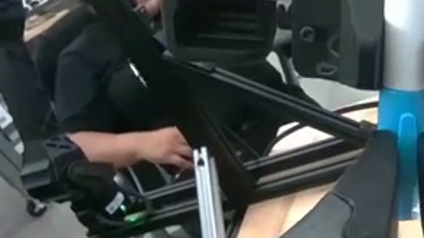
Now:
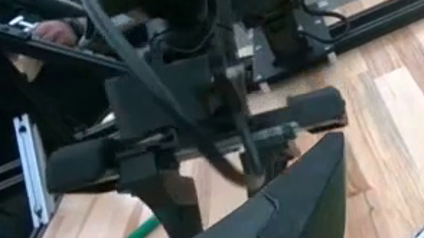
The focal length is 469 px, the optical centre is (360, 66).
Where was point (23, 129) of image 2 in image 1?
[202, 161]
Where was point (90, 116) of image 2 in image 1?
[260, 144]
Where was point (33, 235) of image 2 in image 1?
out of view
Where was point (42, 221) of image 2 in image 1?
out of view
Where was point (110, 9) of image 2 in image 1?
moved
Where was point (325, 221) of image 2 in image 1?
on the gripper
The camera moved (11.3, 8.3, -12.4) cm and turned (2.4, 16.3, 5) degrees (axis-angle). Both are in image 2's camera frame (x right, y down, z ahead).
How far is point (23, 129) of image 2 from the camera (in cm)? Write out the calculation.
Match in image 1: (202, 161)
Lens distortion: too large to triangulate
Estimated depth ≈ 62.7 cm
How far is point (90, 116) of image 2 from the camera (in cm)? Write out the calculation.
Match in image 1: (260, 144)
Lens distortion: small
Corrected for the turn = (260, 144) rotated by (-2.4, -16.3, -5) degrees = (115, 190)
Parallax in y = 190 − 116 = 74 px
Pixels from centre = 190 − 66 = 124 px
Depth = (focal length × move down − pixels from centre × move ahead) ÷ parallax = (469 × 8.3 − 124 × (-12.4)) ÷ 74 = (3892.7 − (-1537.6)) ÷ 74 = 5430.3 ÷ 74 = 73.4 cm
